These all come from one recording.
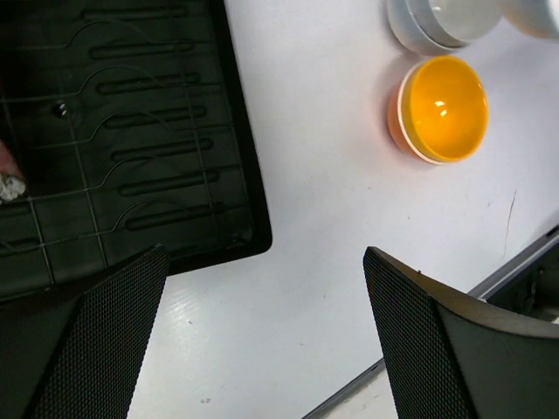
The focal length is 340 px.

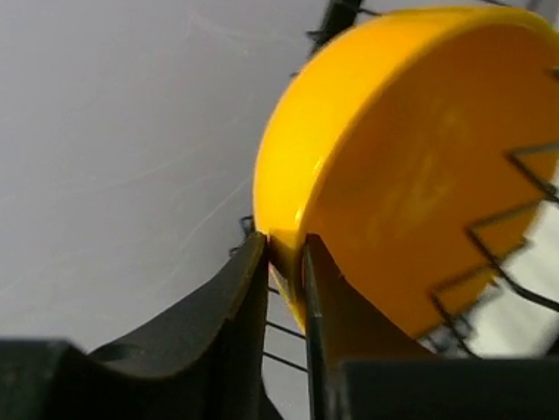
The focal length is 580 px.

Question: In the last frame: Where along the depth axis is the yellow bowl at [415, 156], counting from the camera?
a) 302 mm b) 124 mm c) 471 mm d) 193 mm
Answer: d

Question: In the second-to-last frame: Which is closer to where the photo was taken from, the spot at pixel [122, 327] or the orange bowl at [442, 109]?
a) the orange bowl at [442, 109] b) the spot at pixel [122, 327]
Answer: b

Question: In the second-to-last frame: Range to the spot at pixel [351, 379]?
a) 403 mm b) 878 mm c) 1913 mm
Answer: a

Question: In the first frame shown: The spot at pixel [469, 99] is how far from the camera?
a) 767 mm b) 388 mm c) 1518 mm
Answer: b

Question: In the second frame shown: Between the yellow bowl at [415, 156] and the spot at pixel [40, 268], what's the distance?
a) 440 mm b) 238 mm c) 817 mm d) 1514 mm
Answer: b

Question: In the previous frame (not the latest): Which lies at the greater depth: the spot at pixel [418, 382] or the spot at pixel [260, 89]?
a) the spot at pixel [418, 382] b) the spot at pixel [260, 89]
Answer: b

